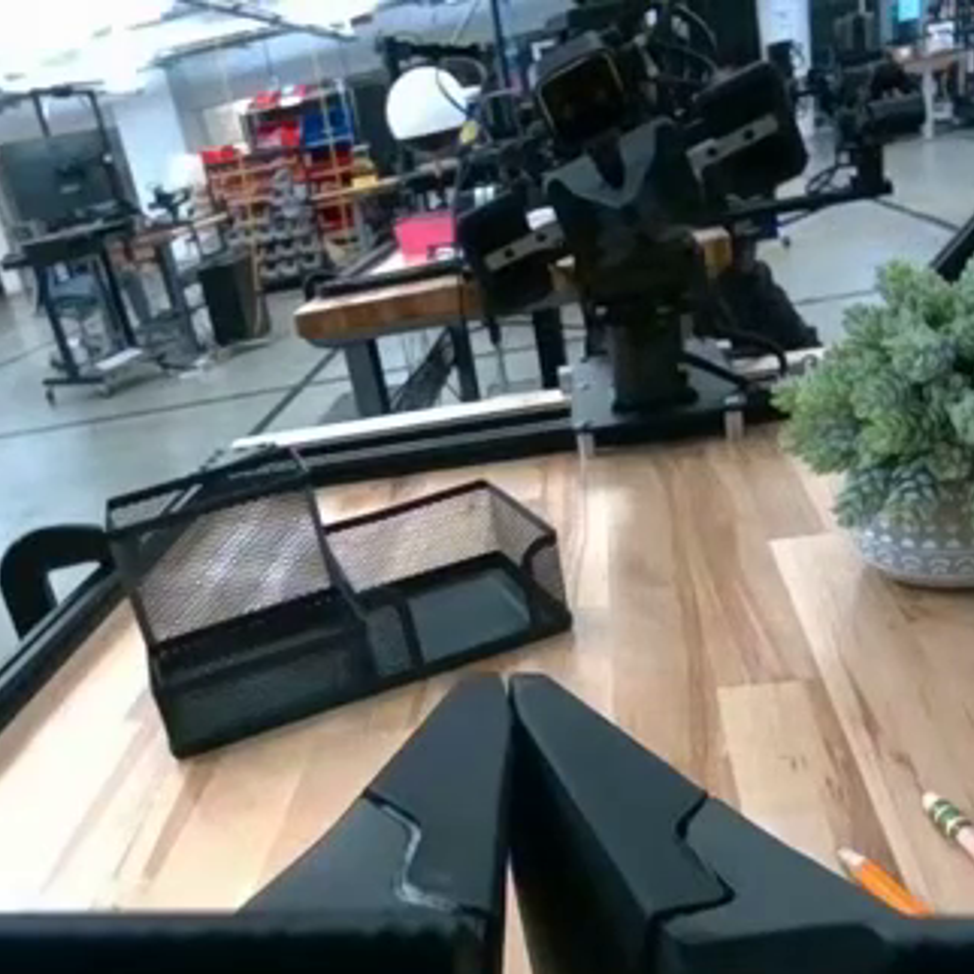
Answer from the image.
- how far do my fingers have to go to hit the pencil near (948, 815), each way
Answer in cm. Number only. Positive means right and up and forward.
= +16.1, -13.7, +17.9
